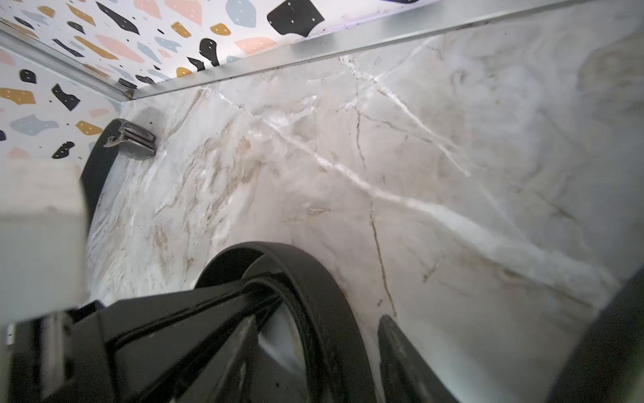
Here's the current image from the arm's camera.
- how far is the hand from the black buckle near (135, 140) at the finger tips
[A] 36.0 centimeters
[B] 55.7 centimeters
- A
